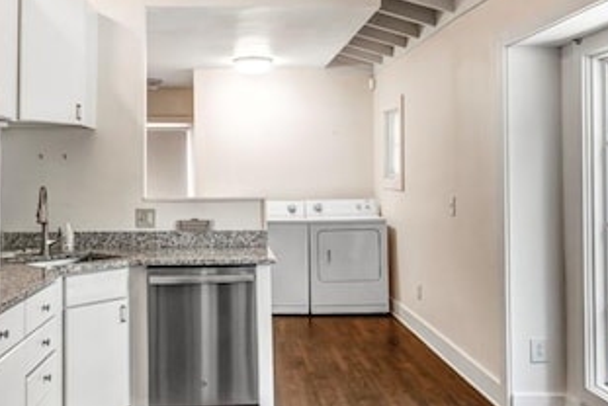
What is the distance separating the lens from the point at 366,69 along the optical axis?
6901 mm

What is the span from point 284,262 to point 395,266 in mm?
983

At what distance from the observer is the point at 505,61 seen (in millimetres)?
3439

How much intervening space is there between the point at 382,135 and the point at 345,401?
11.0 ft

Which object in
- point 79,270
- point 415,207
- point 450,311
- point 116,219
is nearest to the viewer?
point 79,270

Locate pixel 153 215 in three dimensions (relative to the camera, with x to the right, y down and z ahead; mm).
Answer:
(-875, 71, 3823)

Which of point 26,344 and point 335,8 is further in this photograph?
point 335,8

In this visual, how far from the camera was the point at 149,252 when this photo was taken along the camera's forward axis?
12.4 ft

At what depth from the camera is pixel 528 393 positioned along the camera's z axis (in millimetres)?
3520

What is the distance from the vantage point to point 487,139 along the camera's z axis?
3.67m

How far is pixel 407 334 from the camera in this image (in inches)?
211

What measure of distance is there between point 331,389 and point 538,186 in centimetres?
164

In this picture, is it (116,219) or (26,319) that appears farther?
(116,219)

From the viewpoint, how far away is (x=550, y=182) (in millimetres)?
3480

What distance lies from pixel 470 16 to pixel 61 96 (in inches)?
94.0

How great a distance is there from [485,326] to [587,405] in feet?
2.16

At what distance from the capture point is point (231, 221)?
154 inches

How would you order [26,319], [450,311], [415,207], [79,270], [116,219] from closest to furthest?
1. [26,319]
2. [79,270]
3. [116,219]
4. [450,311]
5. [415,207]

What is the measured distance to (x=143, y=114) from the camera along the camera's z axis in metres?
3.83

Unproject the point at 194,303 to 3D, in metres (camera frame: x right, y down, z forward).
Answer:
(-0.56, 0.51, 3.42)

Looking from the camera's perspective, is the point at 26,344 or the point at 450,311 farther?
the point at 450,311

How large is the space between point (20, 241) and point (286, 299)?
9.25 feet

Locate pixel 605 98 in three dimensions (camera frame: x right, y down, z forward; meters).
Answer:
(1.40, -0.49, 3.23)
